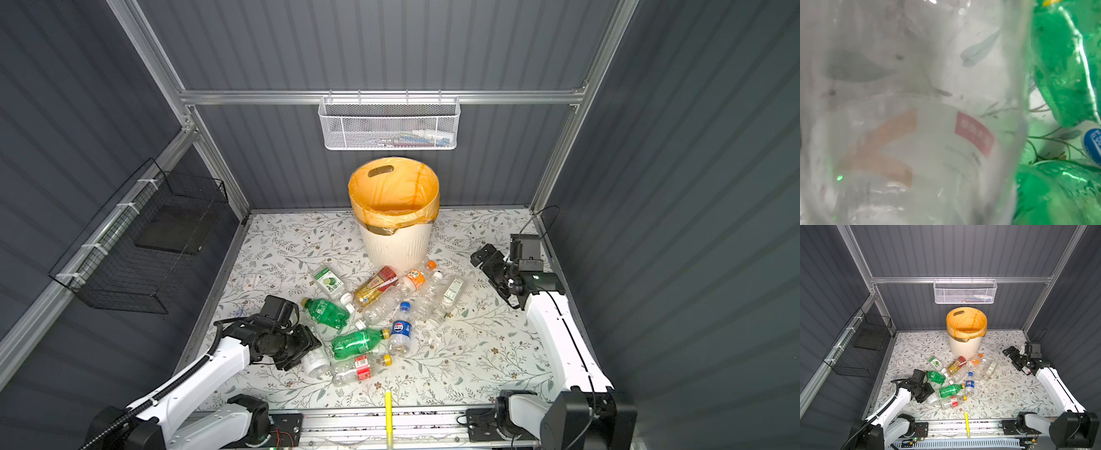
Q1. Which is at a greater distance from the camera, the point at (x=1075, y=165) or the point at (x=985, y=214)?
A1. The more distant is the point at (x=1075, y=165).

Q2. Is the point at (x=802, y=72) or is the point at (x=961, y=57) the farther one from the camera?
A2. The more distant is the point at (x=961, y=57).

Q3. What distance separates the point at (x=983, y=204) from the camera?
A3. It's 12.5 cm away.

